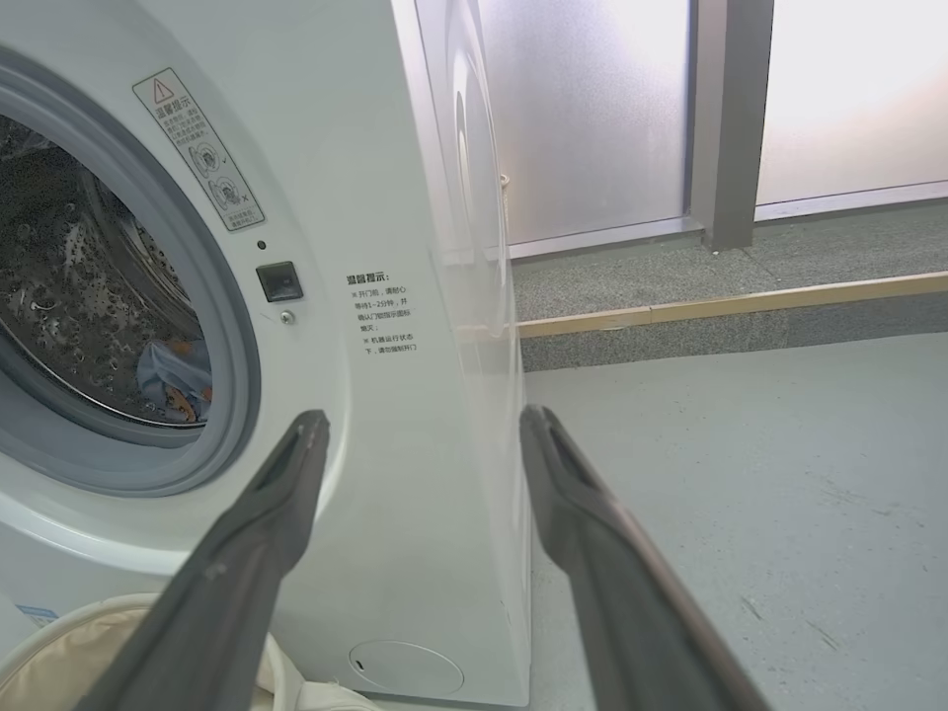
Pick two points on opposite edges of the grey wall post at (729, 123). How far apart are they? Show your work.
True size ≈ 14.4 cm
Opposite edges: (692, 121), (762, 126)
Apparent size = sqrt((762 - 692)^2 + (126 - 121)^2) = 70 px
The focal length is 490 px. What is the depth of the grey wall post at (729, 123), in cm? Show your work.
Distance from the camera = focal length * true size / apparent size = 490 * 14.4 / 70 = 100.8 cm
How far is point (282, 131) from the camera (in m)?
0.220
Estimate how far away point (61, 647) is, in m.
0.446
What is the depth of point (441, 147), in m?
0.255
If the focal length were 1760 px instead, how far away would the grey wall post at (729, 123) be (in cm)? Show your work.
Distance from the camera = focal length * true size / apparent size = 1760 * 14.4 / 70 = 362.1 cm
